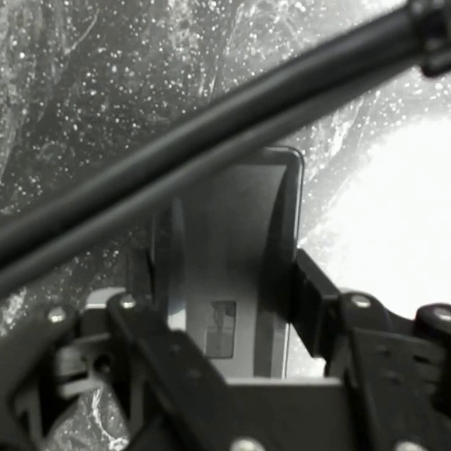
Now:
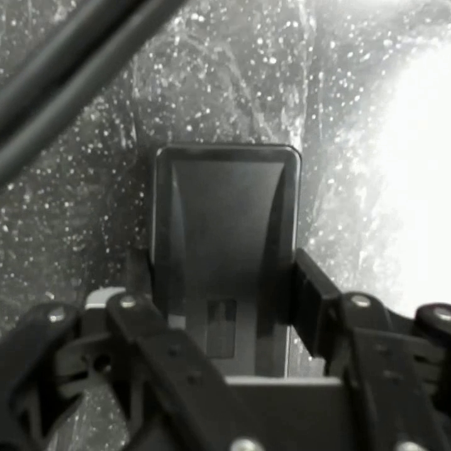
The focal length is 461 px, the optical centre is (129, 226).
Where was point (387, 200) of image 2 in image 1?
[388, 218]
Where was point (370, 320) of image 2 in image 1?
on the gripper
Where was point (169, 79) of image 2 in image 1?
[257, 54]
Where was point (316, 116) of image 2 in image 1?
[360, 129]
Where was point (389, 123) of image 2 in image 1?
[413, 156]
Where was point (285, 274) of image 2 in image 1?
on the gripper
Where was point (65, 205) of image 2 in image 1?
[132, 128]
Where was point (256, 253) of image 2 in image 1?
moved
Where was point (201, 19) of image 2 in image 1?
[301, 13]
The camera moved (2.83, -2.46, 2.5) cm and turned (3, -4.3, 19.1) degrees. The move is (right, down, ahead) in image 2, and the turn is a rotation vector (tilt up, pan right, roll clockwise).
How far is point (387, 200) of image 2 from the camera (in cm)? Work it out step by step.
Match in image 1: (388, 218)
Lens distortion: small
With the camera's turn undone = (388, 218) rotated by (-3, 4.3, -19.1) degrees = (420, 148)
Shift in y = 148 - 200 = -52 px
Pixels from centre = 148 - 226 = -78 px
Depth = (focal length × move down - pixels from centre × move ahead) / shift = (461 × (-2.46) - (-78) × 2.5) / (-52) = (-1134.06 - (-195)) / (-52) = -939.06 / (-52) = 18.1 cm
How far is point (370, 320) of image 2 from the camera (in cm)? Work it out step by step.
Match in image 1: it moves with the camera, so can't triangulate
Estimated depth ≈ 11.5 cm
